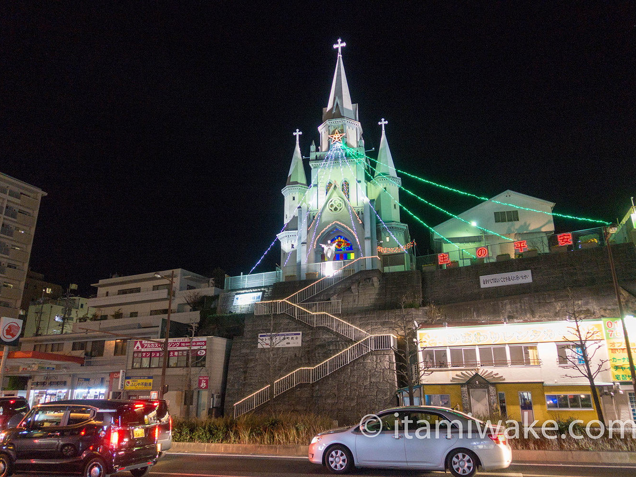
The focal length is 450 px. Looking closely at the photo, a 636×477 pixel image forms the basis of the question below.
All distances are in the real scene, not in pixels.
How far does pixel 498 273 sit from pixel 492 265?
678mm

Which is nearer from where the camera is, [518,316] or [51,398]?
[518,316]

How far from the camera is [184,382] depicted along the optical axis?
30575 mm

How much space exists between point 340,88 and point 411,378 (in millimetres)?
38075

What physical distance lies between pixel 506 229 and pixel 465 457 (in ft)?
118

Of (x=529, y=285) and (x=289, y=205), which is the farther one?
(x=289, y=205)

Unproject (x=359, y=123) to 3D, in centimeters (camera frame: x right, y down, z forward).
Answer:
(458, -1282, 5031)

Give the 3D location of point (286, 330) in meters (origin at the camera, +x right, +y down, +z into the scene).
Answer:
(-2.02, 5.82, 28.72)

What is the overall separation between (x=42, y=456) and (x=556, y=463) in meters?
12.4

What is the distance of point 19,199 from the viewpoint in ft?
192

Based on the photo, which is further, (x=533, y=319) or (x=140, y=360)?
(x=140, y=360)

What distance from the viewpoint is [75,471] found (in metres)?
9.71

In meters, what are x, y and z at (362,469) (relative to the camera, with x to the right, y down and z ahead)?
(1.05, 5.44, 10.64)

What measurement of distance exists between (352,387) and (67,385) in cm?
2818

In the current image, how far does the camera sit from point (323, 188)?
46090mm

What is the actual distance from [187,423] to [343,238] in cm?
2727

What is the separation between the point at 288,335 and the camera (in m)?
28.4

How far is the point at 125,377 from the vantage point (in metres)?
33.2

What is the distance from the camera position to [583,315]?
24.4 meters

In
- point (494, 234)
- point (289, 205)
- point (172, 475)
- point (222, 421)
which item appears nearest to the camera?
point (172, 475)

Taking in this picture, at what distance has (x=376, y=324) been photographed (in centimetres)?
2816

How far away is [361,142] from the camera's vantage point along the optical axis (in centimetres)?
4931

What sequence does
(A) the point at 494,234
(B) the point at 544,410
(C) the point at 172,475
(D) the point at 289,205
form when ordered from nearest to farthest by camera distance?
1. (C) the point at 172,475
2. (B) the point at 544,410
3. (A) the point at 494,234
4. (D) the point at 289,205
